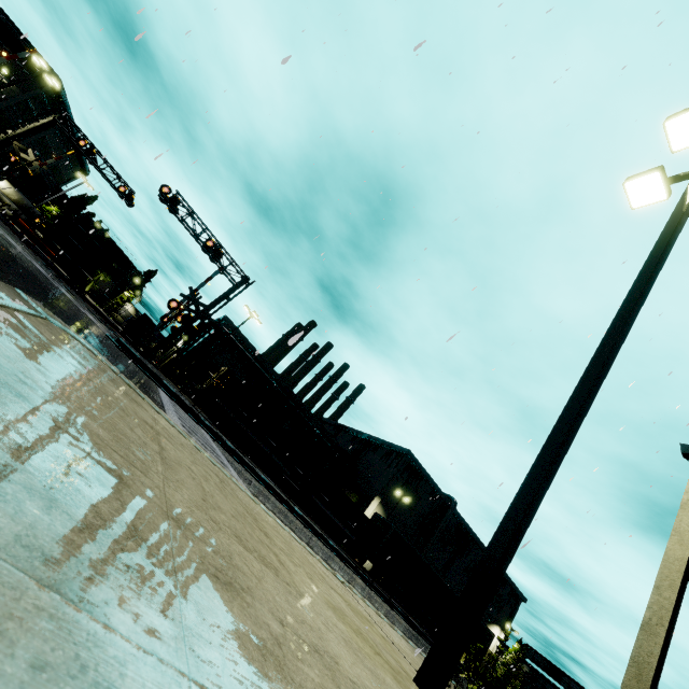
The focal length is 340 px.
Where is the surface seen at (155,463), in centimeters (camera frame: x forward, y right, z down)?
(196, -108, 68)

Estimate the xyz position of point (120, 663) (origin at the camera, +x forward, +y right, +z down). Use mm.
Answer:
(600, -391, 556)

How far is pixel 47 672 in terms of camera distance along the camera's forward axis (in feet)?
1.59

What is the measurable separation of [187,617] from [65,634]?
1.39 feet

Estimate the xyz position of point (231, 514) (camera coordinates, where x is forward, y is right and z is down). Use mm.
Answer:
(2582, -843, 1271)

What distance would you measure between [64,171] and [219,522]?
7797 cm

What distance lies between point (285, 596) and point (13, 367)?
1.70 meters

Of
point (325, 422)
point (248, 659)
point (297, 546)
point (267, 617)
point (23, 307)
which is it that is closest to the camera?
point (248, 659)

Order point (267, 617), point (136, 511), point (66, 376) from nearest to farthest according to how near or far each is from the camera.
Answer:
point (136, 511) < point (267, 617) < point (66, 376)

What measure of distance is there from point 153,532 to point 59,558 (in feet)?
1.70

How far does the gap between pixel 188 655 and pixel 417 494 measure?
185ft

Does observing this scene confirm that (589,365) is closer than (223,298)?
Yes

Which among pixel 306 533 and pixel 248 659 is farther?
pixel 306 533

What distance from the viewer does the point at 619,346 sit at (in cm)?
466

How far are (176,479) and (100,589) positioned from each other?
4.74 ft

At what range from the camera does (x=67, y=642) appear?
21.7 inches

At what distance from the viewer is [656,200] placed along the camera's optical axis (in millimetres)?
7438

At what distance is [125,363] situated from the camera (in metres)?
10.3

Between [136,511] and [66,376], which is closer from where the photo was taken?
[136,511]

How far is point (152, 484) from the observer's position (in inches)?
62.4

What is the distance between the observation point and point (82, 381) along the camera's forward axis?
7.10 feet

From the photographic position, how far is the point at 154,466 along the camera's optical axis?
1886 mm

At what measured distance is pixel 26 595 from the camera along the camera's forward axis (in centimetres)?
56
